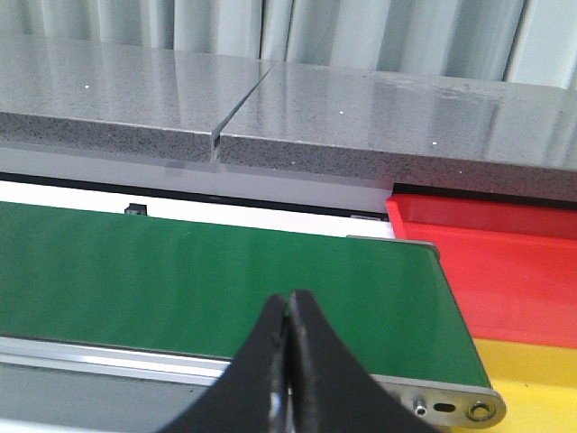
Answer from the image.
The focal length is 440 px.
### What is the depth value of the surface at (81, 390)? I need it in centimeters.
Estimated at 25.8 cm.

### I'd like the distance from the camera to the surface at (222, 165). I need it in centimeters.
I'd estimate 53.7 cm.

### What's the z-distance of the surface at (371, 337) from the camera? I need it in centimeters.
Around 26.5 cm.

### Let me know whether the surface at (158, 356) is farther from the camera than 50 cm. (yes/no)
no

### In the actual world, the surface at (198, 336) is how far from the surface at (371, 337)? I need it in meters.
I get 0.102 m.

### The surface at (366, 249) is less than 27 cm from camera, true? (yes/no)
no

